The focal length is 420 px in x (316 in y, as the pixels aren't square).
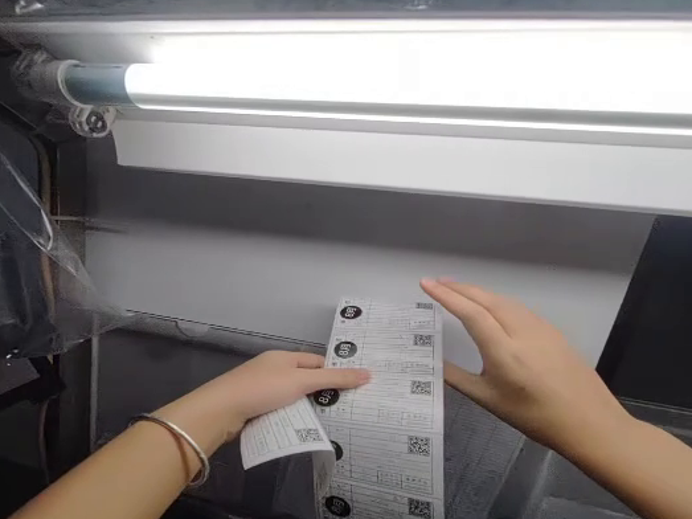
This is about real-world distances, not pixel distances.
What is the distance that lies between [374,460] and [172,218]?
13.78 inches

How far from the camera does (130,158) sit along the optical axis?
0.290m

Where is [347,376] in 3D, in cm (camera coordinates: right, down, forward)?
(0.0, 11.4, 30.3)

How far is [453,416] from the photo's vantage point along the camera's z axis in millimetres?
419

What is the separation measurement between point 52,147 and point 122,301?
220mm

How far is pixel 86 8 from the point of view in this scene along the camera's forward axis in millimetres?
195

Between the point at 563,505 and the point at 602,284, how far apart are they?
285 millimetres

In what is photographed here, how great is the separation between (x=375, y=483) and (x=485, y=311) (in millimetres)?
175

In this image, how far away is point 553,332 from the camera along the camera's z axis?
292mm

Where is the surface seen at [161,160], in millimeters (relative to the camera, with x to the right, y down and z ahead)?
(-131, -93, 288)

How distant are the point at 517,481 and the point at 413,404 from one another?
221 millimetres

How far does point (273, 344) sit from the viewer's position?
433 mm

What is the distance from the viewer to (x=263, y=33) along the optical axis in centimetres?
18.5

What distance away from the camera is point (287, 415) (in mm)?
264

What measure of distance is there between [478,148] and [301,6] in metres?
0.151

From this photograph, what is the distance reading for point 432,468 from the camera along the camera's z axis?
0.892ft

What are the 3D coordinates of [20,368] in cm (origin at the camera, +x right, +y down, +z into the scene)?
(-32.1, 14.3, 37.6)

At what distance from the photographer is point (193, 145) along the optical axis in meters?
0.281
